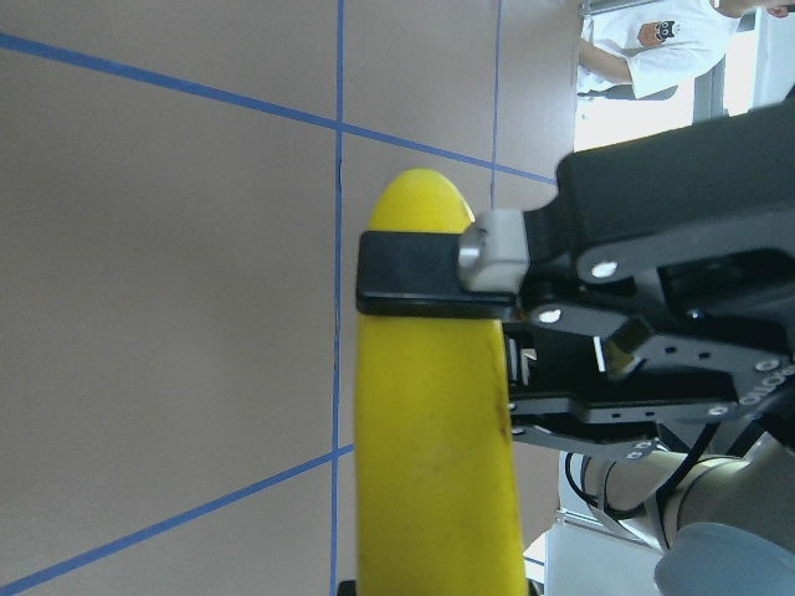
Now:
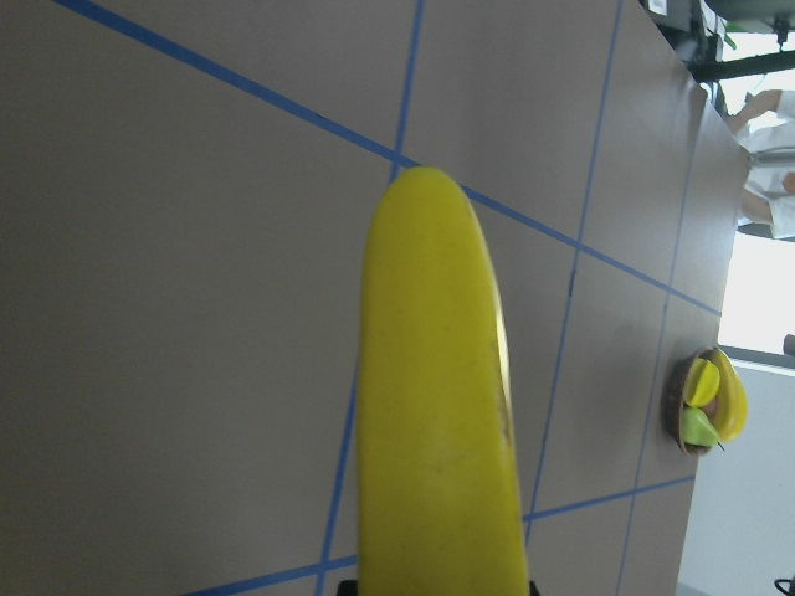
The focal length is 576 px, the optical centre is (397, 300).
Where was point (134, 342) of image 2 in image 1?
out of view
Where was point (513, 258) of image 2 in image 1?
[224, 152]
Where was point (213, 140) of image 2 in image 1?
out of view
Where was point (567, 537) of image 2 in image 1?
hidden
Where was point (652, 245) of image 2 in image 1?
[459, 116]
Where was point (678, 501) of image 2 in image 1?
hidden
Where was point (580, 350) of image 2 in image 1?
hidden
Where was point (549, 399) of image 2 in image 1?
[335, 319]
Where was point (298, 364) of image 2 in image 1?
out of view
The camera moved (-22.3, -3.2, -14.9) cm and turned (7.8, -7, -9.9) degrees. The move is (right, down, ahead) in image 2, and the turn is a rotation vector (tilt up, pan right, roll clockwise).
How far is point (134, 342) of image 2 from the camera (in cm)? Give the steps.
In image 1: out of view, so can't triangulate
Estimated depth ≈ 40.0 cm
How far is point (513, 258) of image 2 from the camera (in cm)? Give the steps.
In image 1: (224, 152)
Lens distortion: small
With the camera's turn undone = (224, 152) rotated by (-7.8, 7, 9.9) degrees = (321, 216)
Parallax in x = 321 − 513 = -192 px
Pixels from centre = 321 − 397 = -76 px
Depth = (focal length × move right − pixels from centre × move ahead) / parallax = (576 × (-22.3) − (-76) × (-14.9)) / (-192) = (-12844.8 − 1132.4) / (-192) = -13977.2 / (-192) = 72.8 cm
